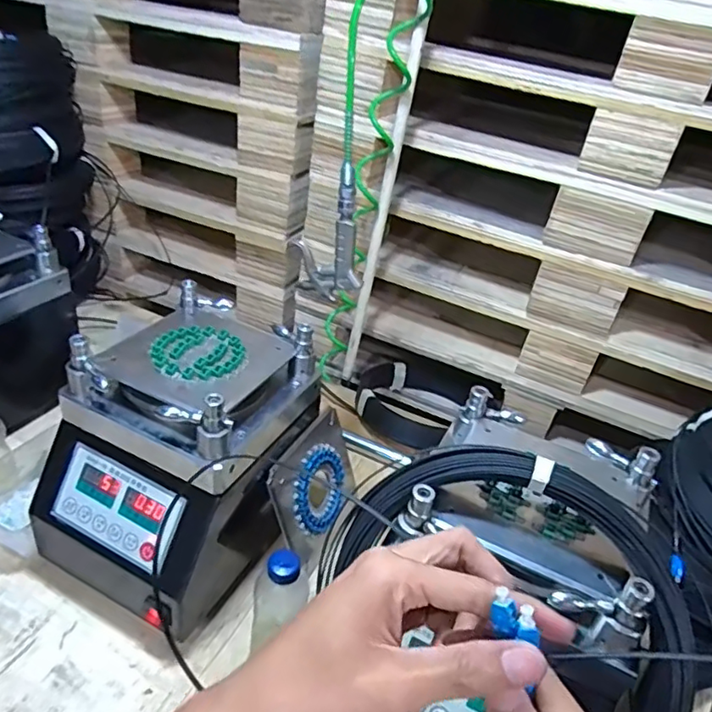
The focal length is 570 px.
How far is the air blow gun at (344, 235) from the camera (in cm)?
73.0
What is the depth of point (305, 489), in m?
0.74
